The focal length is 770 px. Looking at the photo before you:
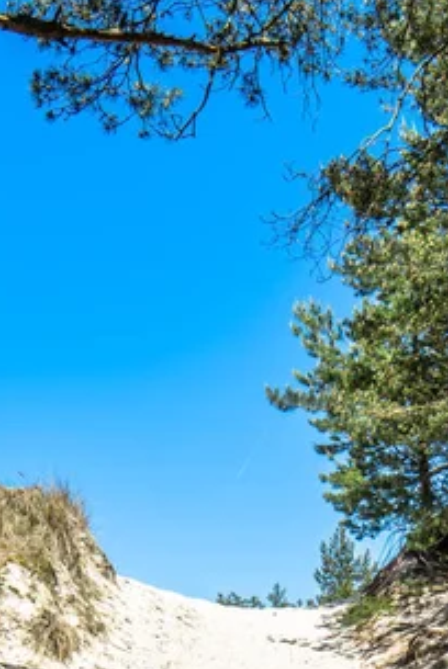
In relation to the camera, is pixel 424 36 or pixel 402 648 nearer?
pixel 424 36

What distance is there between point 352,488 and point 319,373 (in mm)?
3335

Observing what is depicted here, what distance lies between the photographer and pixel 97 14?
5582mm

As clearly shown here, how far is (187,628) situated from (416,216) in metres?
7.15

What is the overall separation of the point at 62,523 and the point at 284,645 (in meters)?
3.67

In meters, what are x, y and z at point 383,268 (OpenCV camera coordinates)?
(1.73, -0.69, 8.65)

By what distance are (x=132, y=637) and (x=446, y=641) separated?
3964 mm

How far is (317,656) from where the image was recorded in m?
9.83

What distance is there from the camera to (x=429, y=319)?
26.0 feet

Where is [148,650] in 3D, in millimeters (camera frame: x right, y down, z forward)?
(-983, 4118, 9534)

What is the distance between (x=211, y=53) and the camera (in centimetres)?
535

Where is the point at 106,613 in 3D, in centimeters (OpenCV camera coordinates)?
(-160, 379, 998)

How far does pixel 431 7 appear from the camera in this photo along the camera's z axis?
20.0ft

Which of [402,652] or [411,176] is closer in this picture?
[411,176]

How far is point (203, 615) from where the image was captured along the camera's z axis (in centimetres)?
1221

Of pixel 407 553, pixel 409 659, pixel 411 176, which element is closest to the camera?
pixel 411 176

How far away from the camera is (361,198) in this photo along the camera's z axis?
245 inches

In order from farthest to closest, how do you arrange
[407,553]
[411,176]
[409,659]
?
[407,553], [409,659], [411,176]

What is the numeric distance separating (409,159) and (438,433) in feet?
9.42

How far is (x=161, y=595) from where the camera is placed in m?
12.4

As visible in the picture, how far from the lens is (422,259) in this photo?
7.82 m

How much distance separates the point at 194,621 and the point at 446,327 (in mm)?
6436
